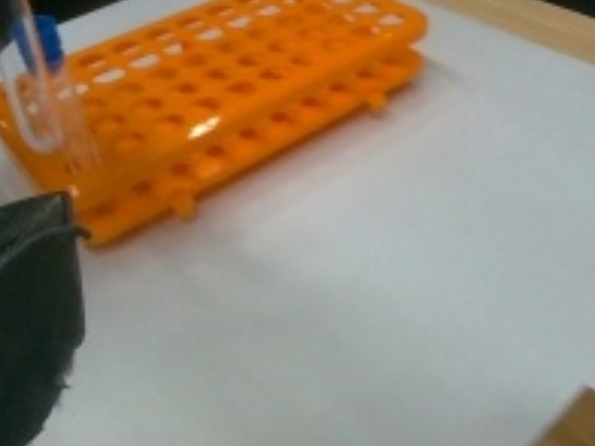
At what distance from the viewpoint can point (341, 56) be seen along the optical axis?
14.44 inches

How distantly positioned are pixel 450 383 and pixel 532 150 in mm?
163

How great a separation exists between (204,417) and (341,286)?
84 millimetres

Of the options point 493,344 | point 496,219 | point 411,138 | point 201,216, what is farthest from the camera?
point 411,138

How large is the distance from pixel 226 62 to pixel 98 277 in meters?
0.14

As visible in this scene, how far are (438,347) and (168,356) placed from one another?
4.52 inches

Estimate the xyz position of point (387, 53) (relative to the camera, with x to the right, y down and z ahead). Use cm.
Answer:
(5.3, -10.0, 38.1)

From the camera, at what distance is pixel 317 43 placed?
1.246 ft

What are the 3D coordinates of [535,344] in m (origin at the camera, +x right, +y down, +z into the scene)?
(0.100, 0.051, 0.274)

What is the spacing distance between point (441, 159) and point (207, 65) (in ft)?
0.47

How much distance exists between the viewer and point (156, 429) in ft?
0.87

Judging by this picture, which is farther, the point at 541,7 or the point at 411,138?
the point at 541,7

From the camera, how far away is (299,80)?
35.3 centimetres

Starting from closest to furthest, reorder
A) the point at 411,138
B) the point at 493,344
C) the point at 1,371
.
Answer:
the point at 1,371, the point at 493,344, the point at 411,138

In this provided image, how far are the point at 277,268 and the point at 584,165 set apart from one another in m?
0.18

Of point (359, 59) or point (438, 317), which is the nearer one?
point (438, 317)

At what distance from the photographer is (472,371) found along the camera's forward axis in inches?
10.58

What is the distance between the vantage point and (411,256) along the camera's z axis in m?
0.32

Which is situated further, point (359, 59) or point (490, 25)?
point (490, 25)

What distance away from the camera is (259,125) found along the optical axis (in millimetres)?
365

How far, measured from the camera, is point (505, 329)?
28.1 centimetres

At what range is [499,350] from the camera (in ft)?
0.90

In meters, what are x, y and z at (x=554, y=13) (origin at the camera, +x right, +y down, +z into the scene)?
(0.210, -0.171, 0.517)
